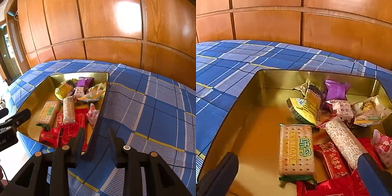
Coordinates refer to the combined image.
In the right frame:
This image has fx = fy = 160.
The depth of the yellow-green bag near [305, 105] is 0.270 metres.
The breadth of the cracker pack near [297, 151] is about 0.048 metres.
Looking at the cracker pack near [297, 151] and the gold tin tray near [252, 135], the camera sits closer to the cracker pack.
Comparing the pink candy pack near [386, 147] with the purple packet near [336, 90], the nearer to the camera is the pink candy pack.
